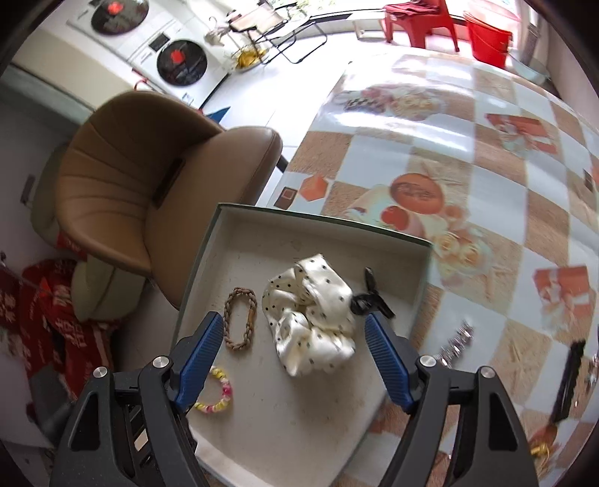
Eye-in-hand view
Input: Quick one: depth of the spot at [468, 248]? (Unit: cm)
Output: Around 15.1 cm
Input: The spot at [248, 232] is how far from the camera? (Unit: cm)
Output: Around 24.7 cm
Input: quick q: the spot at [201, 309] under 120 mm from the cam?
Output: No
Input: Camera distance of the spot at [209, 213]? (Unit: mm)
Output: Around 482 mm
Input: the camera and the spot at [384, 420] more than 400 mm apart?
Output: No
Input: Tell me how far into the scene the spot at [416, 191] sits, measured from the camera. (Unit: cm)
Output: Around 18.3 cm
